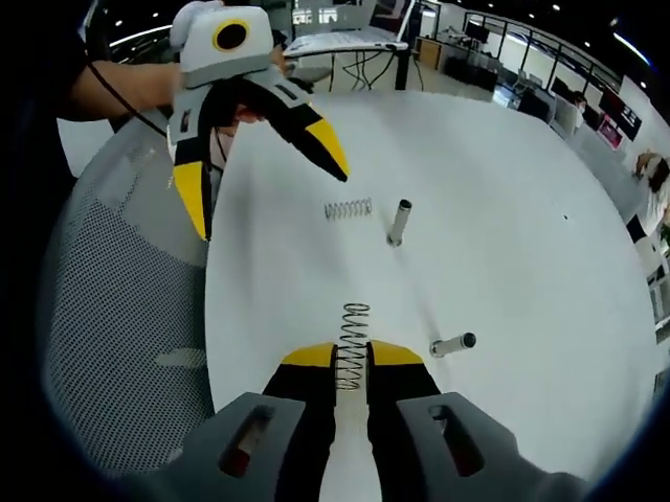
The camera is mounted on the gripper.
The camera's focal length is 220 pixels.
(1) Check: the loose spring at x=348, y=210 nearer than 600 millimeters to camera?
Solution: Yes
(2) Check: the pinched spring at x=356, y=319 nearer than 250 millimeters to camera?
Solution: Yes
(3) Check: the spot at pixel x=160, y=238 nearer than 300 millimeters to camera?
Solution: Yes
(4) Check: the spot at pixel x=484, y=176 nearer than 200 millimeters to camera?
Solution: No
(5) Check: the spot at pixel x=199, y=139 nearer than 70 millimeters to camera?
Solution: No
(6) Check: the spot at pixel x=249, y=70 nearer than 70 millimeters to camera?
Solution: No
